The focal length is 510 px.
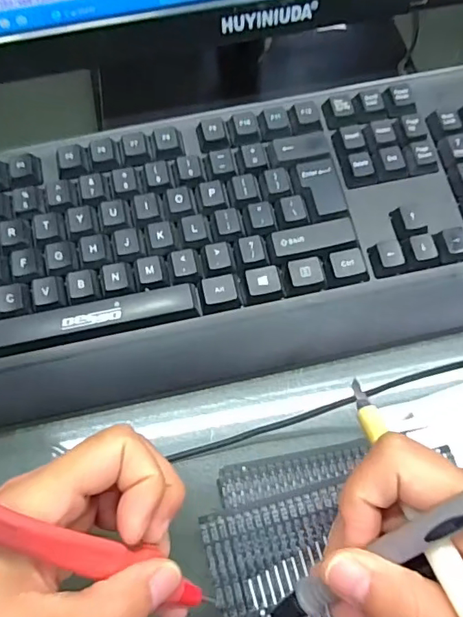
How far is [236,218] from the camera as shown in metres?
0.287

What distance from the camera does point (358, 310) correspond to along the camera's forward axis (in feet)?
0.939

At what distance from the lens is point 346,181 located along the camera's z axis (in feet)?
0.978

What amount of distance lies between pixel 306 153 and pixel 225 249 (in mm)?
78

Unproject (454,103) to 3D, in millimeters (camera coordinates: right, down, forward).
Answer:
(136, -126, 312)

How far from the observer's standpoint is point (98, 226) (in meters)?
0.286

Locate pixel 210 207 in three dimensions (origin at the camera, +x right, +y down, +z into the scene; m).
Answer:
(-0.013, -0.058, 0.290)

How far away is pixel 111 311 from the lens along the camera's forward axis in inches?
10.66

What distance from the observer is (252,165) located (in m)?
0.298

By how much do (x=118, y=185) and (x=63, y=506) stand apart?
0.596 ft

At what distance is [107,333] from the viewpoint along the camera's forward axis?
0.271 m

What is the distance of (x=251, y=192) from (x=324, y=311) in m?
0.080

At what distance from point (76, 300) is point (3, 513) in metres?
0.137

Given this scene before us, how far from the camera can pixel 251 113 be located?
12.11 inches

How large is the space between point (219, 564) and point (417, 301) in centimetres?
17.5

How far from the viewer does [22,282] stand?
0.276 m

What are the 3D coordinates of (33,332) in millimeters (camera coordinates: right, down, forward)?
(-106, 12, 267)
